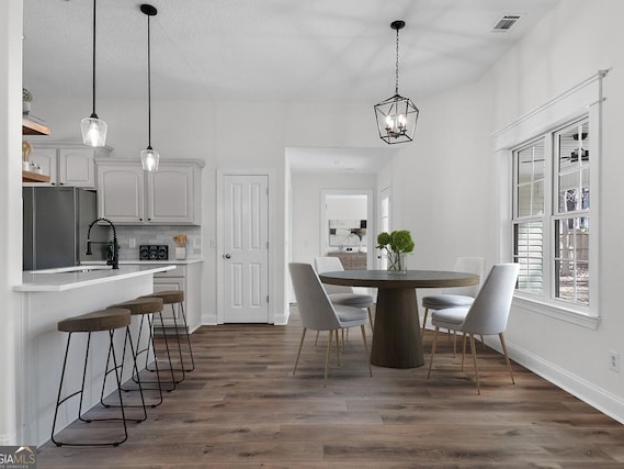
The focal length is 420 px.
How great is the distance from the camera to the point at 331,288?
443cm

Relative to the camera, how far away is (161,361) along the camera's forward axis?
3739 mm

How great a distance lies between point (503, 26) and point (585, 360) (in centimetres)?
266

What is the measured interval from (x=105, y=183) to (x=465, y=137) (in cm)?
419

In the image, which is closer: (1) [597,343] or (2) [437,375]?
(1) [597,343]

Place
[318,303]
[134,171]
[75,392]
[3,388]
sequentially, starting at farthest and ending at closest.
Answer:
1. [134,171]
2. [318,303]
3. [75,392]
4. [3,388]

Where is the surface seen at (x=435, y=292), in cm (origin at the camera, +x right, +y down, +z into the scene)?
(149, 70, 501)

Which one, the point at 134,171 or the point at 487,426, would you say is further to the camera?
the point at 134,171

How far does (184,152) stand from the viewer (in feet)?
17.5

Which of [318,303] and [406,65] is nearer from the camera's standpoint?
[318,303]

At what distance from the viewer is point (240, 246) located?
540 centimetres

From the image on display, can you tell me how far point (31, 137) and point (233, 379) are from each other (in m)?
4.07

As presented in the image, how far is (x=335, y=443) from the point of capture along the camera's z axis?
85.8 inches

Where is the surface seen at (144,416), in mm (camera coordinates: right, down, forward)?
(-1009, 1095, 2538)

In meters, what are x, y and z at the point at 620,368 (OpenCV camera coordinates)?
(1.84, 0.80, 2.47)

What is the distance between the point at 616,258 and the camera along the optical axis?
2.54 metres

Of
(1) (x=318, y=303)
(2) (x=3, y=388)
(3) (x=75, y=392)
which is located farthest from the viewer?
(1) (x=318, y=303)

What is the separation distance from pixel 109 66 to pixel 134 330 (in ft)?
8.86

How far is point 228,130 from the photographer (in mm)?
5387

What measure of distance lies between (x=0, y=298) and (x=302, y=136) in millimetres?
3919

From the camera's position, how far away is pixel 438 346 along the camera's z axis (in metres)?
4.20

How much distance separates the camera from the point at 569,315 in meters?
2.96

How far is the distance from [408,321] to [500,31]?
2.56 m
